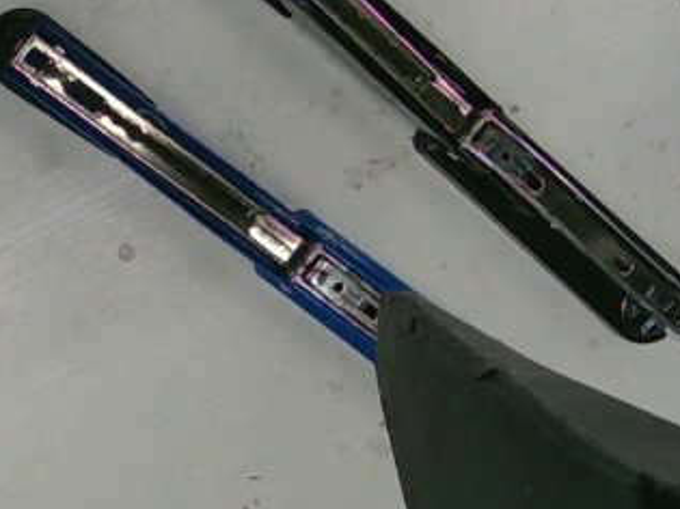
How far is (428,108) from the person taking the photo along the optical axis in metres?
0.361

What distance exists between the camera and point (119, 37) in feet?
1.080

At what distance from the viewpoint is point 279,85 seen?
1.174ft

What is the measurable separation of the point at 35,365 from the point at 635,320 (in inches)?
10.00

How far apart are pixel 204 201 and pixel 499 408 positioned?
241 mm

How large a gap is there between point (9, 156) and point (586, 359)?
0.269m

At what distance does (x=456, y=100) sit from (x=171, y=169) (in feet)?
0.361

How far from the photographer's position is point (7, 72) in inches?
11.55

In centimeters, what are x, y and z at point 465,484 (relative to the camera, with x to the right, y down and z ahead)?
(1.4, 2.7, 11.7)

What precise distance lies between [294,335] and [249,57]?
0.381 ft

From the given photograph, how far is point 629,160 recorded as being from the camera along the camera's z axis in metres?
0.425

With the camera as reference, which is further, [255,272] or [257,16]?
[255,272]

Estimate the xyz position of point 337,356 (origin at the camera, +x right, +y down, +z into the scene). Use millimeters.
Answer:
(-3, 43, 403)

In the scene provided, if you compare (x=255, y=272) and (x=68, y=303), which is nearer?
(x=68, y=303)

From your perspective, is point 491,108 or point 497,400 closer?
point 497,400

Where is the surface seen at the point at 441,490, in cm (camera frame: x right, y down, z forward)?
(1.2, 3.0, 12.6)

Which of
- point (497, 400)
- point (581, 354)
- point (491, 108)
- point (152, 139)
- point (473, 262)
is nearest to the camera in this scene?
point (497, 400)

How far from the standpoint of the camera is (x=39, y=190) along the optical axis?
13.18 inches

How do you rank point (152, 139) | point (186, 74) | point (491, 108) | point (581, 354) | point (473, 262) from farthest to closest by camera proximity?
point (581, 354)
point (473, 262)
point (491, 108)
point (186, 74)
point (152, 139)

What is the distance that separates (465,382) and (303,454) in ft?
0.998

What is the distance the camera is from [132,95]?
1.038 ft

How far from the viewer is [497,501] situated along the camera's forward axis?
107mm

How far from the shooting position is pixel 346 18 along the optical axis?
334 millimetres
